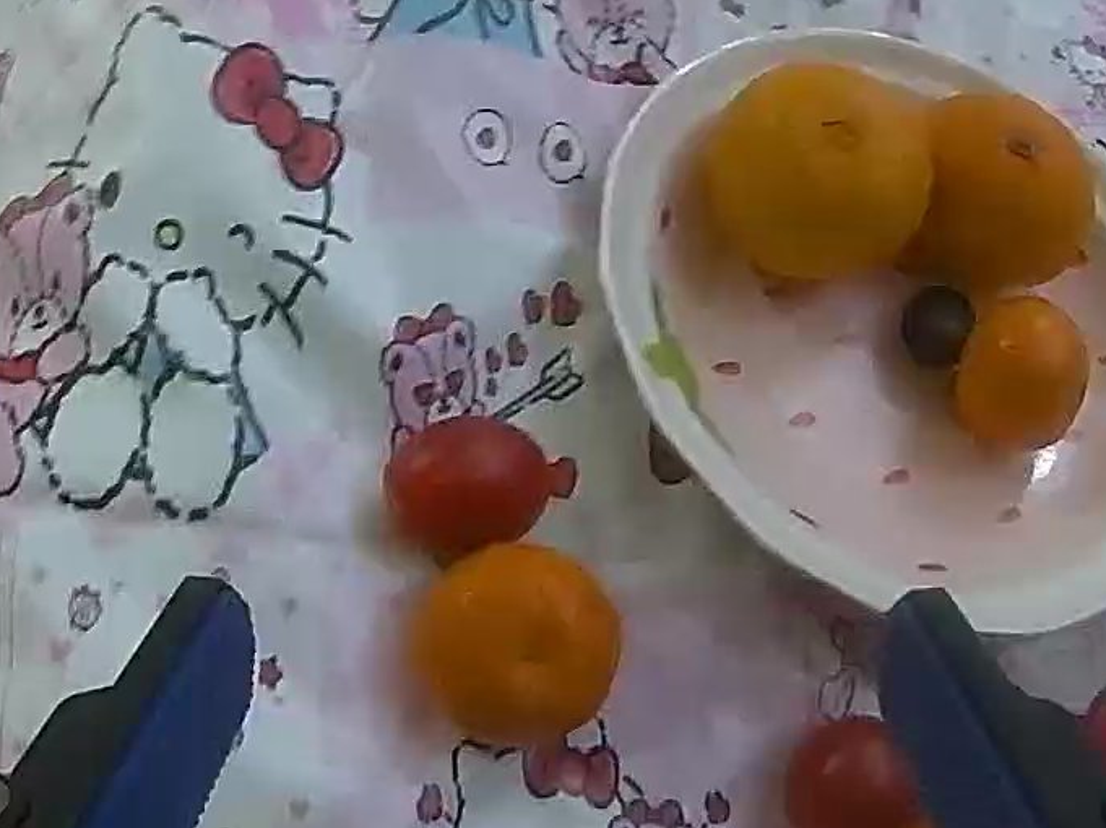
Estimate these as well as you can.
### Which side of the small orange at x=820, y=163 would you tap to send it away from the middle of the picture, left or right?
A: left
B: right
A

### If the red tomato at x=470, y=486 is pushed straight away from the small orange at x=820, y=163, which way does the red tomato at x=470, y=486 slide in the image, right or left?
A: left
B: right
A

